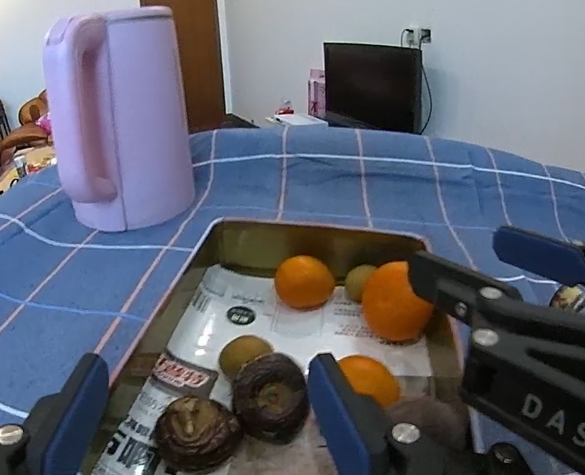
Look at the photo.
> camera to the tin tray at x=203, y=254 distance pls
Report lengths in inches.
Somewhere near 9.2 in.
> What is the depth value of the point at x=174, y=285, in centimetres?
18.5 cm.
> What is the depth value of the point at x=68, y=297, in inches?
The camera is 9.2 in from the point at x=68, y=297.
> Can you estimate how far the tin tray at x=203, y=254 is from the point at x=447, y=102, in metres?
I'd say 1.630 m.
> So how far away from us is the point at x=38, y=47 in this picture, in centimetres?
About 289.4 cm from the camera.
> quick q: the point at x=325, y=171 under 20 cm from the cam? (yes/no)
No
